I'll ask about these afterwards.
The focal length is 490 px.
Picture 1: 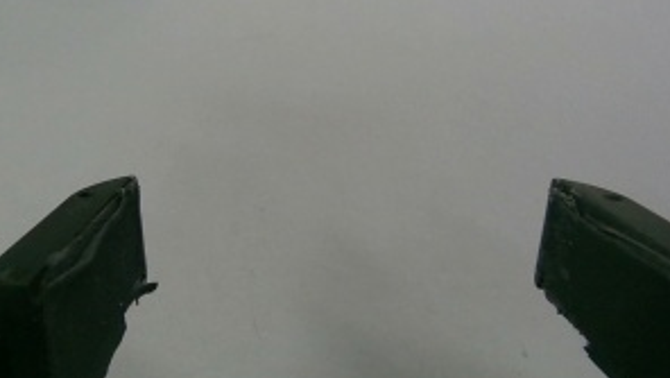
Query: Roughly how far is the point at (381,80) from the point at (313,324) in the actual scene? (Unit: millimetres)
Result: 107
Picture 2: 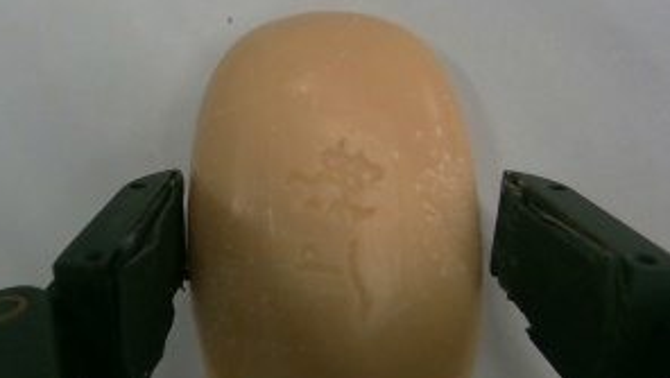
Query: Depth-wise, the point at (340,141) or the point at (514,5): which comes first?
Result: point at (340,141)
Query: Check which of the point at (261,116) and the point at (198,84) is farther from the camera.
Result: point at (198,84)
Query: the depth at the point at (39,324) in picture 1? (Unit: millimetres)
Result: 61
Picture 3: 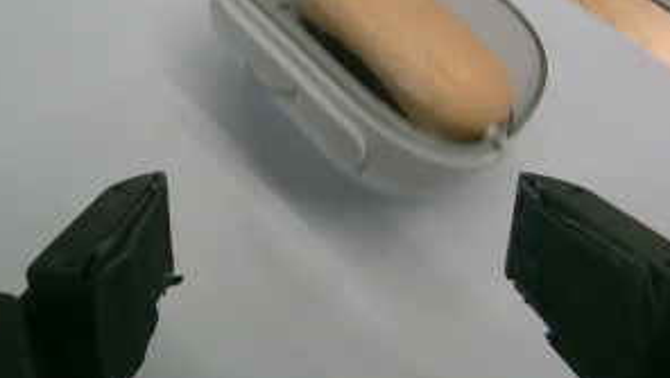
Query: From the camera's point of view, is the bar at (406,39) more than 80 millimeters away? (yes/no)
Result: Yes
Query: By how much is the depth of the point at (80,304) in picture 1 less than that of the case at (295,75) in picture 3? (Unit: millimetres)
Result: 86
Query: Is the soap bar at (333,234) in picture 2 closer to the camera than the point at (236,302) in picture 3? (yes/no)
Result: Yes
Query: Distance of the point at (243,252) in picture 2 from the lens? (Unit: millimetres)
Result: 77
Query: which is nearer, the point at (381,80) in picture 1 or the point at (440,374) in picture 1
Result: point at (440,374) in picture 1
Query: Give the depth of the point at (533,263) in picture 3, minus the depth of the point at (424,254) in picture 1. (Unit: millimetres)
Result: -69
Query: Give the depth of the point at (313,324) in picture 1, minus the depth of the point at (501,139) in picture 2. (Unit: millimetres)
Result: 25
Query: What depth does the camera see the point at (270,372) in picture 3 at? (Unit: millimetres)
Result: 172
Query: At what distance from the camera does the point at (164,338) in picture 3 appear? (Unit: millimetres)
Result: 172
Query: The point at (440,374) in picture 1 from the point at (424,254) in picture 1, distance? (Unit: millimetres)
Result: 37
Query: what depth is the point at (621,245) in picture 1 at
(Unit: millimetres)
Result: 77
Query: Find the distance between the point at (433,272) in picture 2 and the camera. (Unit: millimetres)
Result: 79
